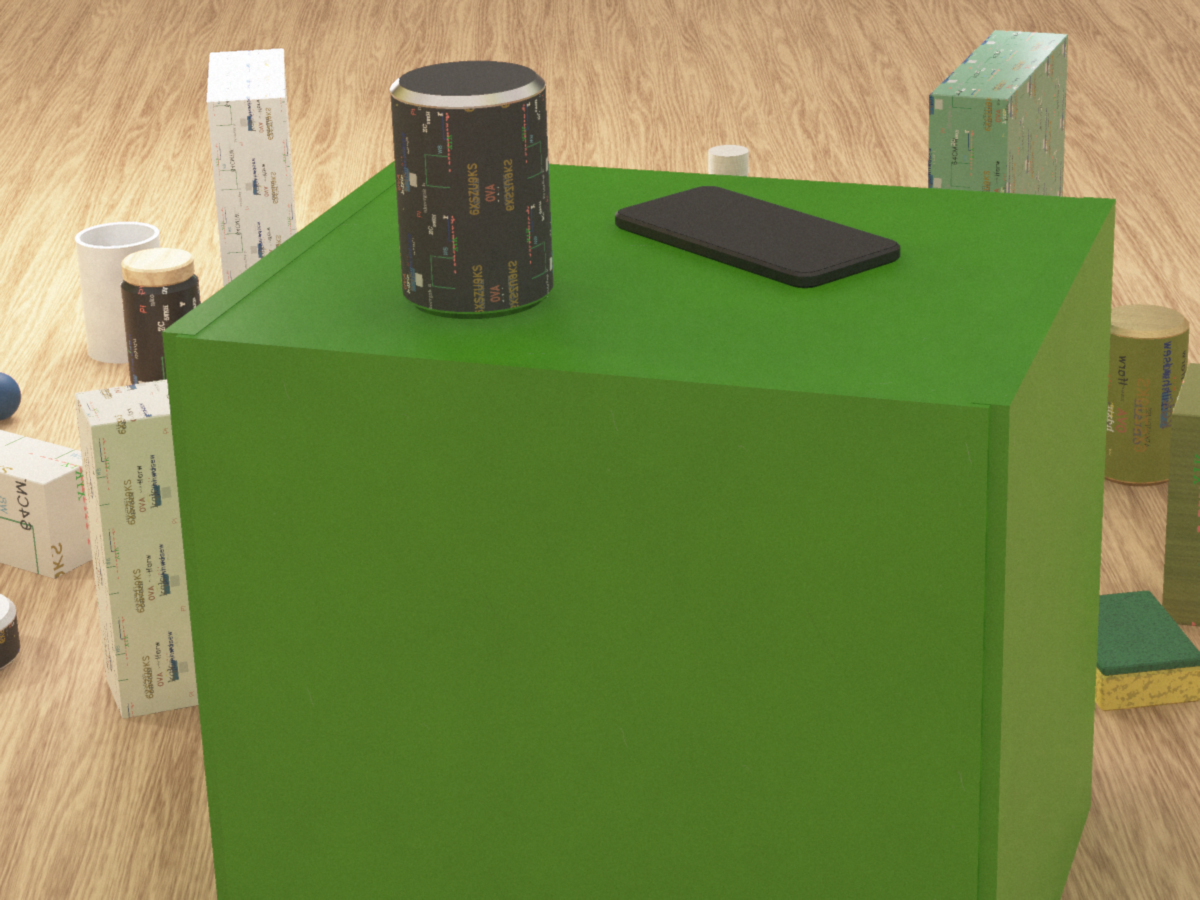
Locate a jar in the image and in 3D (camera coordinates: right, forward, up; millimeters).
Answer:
(155, 305), at (-360, 2244, 117)

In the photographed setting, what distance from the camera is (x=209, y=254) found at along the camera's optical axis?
262.2 centimetres

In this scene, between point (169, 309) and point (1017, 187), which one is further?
point (169, 309)

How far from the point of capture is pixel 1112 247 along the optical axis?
1.478 m

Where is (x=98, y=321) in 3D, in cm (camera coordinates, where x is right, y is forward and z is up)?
(-42.5, 234.4, 10.9)

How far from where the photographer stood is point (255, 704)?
1.385 metres

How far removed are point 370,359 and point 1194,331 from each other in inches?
48.02

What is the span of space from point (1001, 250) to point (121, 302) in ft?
3.651

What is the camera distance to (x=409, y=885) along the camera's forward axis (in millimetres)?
1397

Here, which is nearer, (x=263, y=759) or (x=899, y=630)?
(x=899, y=630)

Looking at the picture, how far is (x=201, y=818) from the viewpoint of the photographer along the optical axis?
1.633 m

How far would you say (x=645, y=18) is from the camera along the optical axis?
344.1cm

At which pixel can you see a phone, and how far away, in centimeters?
(758, 236), 140.7 centimeters

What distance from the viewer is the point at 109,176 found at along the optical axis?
113.12 inches

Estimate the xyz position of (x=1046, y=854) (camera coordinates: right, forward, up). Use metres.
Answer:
(0.234, 1.449, -0.212)

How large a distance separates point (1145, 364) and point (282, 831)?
0.852 m

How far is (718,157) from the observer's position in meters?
2.059

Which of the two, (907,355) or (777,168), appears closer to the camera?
(907,355)

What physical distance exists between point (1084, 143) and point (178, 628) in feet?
4.706
